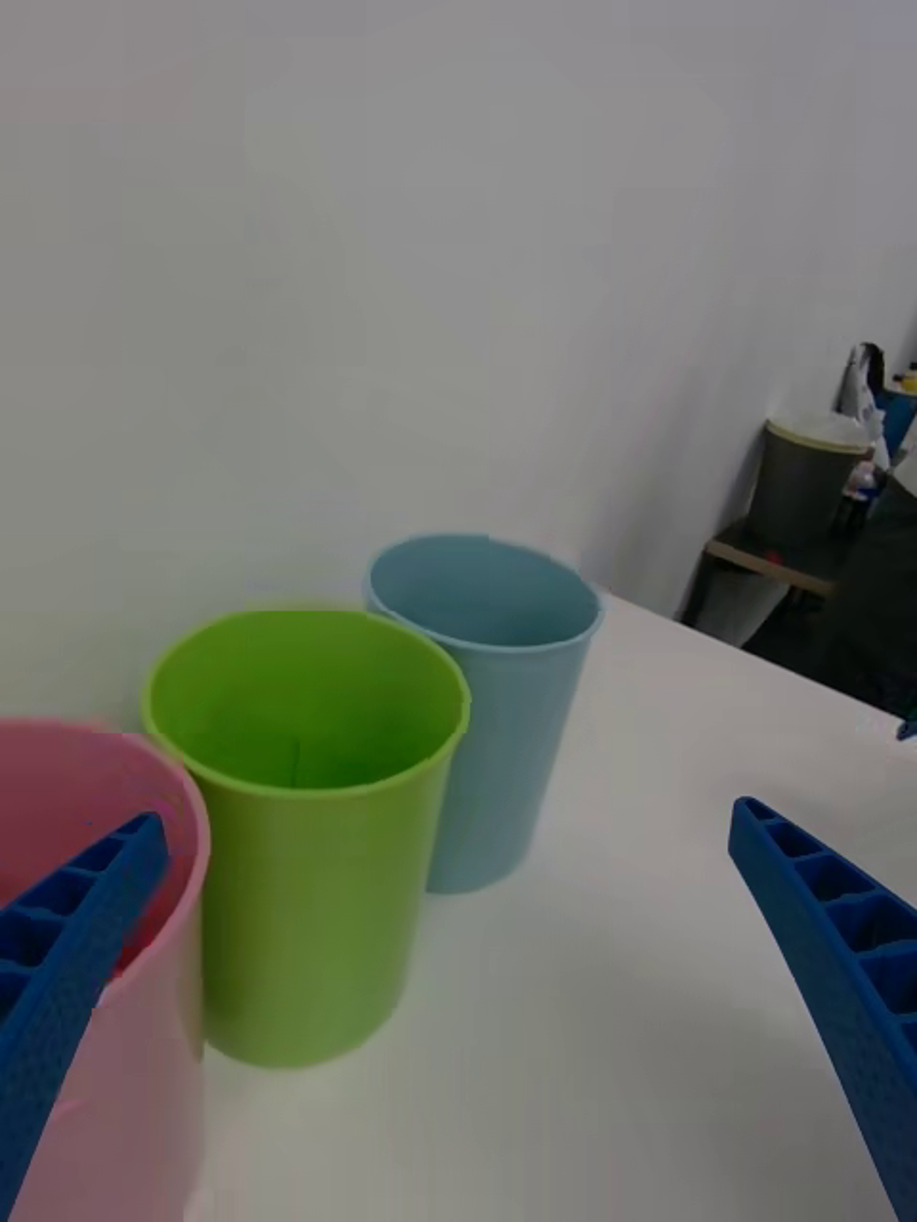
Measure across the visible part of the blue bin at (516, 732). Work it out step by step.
Real size ≈ 22.9 cm
Edge pixels: (469, 536), (532, 828)
Size in pixels = √((532 - 469)² + (828 - 536)²) = 299 px
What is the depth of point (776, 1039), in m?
0.478
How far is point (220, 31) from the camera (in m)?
0.388
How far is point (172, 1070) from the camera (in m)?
0.300
